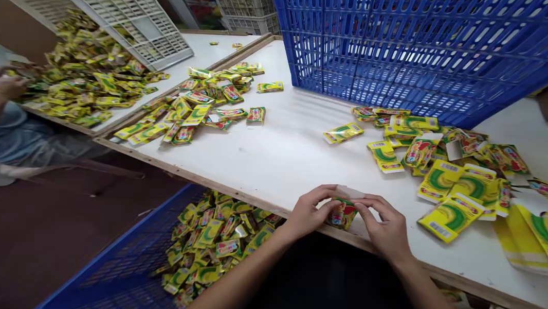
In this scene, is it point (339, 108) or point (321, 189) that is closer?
point (321, 189)

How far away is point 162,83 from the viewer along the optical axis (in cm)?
89.6

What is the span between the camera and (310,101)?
582 millimetres

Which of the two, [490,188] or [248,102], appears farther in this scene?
[248,102]

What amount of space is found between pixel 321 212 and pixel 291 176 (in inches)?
6.73

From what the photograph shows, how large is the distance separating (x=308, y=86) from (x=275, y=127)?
0.881 feet

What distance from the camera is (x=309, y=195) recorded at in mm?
312

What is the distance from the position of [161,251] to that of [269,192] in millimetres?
871

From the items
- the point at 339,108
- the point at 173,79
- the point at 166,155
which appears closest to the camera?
the point at 339,108

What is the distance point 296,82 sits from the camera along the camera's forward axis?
63.2 cm

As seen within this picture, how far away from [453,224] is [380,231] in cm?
18.5

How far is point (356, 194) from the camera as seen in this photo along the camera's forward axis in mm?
309

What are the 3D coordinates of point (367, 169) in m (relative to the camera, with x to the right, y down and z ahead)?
(0.251, 0.055, 0.407)

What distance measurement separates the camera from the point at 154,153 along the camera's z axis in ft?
2.020

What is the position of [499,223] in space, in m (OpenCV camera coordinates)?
(0.441, 0.184, 0.265)

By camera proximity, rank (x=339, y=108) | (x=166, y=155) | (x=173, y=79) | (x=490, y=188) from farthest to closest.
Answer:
1. (x=173, y=79)
2. (x=166, y=155)
3. (x=339, y=108)
4. (x=490, y=188)

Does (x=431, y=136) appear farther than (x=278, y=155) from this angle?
No

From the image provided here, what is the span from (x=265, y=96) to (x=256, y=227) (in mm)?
664

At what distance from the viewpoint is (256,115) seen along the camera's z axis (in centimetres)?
57.7

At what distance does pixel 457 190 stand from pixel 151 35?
4.518ft

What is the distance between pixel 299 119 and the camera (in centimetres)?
55.7

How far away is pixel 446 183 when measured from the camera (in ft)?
1.030

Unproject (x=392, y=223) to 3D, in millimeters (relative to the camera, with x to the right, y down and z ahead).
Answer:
(187, 144, 245)
